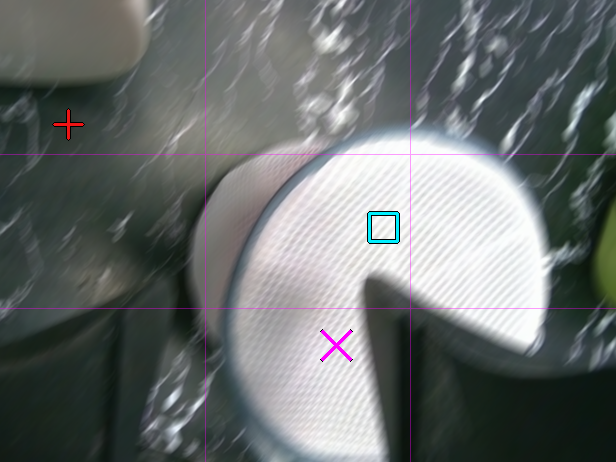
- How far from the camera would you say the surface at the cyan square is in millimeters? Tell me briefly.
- Estimated at 178 mm.
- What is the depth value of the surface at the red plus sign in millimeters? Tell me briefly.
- Roughly 250 mm.
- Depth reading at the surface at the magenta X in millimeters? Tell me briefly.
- Close to 185 mm.
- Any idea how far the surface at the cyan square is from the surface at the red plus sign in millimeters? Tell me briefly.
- Just about 204 mm.
